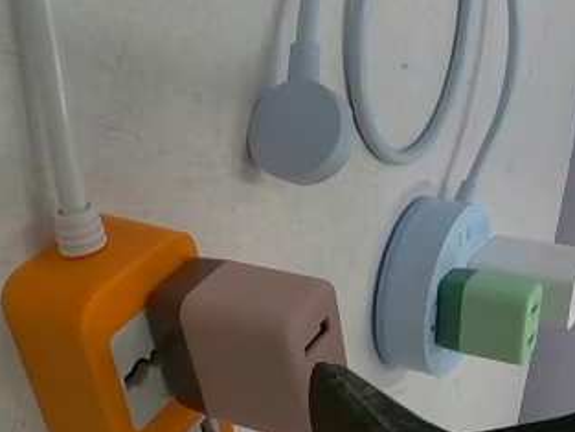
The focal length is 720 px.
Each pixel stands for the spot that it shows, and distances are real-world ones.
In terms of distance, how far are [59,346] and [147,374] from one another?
2.8cm

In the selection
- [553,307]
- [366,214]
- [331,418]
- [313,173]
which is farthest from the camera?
[553,307]

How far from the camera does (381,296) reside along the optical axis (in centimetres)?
39.8

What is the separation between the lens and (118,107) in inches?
8.48

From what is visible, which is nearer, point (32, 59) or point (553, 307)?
point (32, 59)

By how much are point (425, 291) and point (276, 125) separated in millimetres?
156

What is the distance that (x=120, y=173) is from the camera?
22.0cm

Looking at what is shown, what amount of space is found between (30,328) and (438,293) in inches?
10.27

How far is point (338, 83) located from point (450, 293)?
0.433 ft

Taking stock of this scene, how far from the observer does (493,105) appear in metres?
0.521

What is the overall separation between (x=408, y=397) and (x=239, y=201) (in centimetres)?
25.3

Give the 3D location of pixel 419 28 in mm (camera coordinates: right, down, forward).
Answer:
(65, -94, 395)

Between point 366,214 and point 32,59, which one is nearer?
point 32,59

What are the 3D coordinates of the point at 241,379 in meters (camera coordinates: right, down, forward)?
(-0.011, 0.042, 0.183)

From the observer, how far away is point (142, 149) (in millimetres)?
227

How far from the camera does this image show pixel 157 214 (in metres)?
0.237

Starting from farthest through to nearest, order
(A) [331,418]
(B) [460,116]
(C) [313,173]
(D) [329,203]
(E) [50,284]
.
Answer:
1. (B) [460,116]
2. (D) [329,203]
3. (C) [313,173]
4. (E) [50,284]
5. (A) [331,418]

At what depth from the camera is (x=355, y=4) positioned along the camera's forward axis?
0.323 meters

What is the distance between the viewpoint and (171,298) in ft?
0.616

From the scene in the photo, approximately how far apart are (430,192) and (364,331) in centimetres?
9.9

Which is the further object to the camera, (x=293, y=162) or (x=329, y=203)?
(x=329, y=203)

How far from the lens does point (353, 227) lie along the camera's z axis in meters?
0.366

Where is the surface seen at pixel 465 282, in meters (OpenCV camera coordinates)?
(0.091, 0.035, 0.393)
